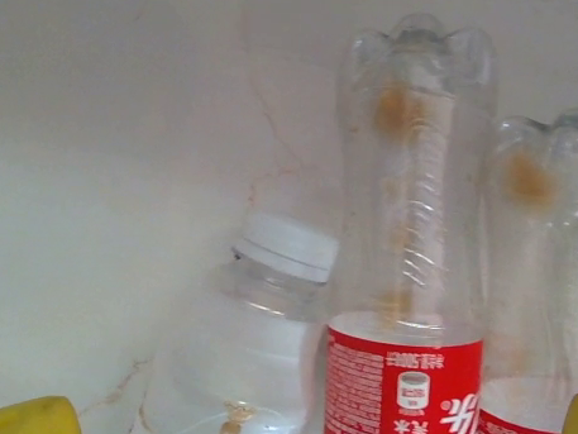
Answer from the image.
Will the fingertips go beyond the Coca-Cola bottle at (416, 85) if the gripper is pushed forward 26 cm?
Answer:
Yes.
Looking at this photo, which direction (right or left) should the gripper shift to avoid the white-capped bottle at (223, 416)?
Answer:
Right.
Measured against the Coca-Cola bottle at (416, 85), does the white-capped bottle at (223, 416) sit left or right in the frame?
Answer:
Left.
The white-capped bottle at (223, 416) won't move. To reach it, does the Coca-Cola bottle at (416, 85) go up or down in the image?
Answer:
Down.
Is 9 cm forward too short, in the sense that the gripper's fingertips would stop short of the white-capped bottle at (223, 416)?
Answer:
No.
